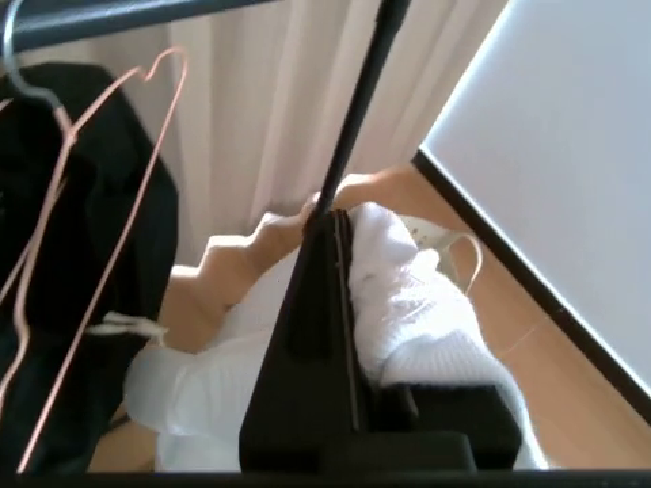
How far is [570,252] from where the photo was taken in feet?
4.91

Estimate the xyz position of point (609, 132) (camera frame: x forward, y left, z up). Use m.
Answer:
(1.247, -0.791, 0.312)

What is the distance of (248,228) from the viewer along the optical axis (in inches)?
60.03

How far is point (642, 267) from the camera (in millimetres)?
1324

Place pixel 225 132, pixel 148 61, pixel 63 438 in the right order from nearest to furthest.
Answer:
pixel 63 438
pixel 148 61
pixel 225 132

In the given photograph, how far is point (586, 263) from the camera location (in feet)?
4.79

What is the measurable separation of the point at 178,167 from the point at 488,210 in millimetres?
1166

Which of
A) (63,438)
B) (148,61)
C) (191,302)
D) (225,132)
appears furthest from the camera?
(191,302)

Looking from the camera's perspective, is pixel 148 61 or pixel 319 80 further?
pixel 319 80

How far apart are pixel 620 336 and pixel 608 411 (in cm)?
25.9

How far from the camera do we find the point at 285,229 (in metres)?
1.62

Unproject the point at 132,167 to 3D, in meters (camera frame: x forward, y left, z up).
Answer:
(0.501, 0.221, 0.087)

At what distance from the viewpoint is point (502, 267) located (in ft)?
5.72

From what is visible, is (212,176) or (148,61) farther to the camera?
(212,176)

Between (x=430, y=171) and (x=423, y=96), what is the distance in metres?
0.41

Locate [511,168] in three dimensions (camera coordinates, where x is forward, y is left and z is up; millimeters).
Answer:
(1538, -638, 258)

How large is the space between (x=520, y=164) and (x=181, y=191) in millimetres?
1100

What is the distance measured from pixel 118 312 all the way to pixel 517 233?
4.878ft

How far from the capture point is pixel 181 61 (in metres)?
0.82

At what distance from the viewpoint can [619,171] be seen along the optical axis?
1269 mm

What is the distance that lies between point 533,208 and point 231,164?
102.9cm

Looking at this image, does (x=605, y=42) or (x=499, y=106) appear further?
(x=499, y=106)

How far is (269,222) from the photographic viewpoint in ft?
5.28
